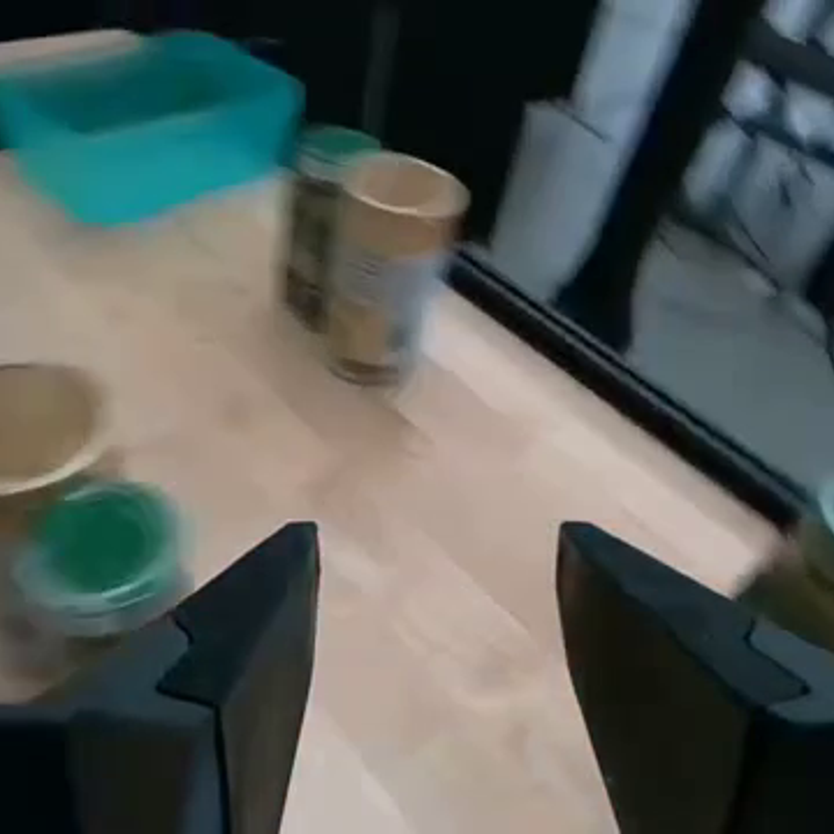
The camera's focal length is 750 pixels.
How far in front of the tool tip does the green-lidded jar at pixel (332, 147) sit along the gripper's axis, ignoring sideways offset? Approx. 32.7 cm.
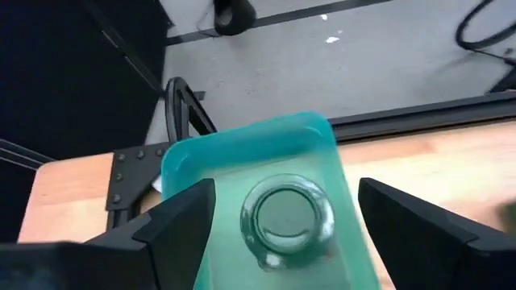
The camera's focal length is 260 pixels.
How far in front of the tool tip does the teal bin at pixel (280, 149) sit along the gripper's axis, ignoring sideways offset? Approx. 10.4 cm.
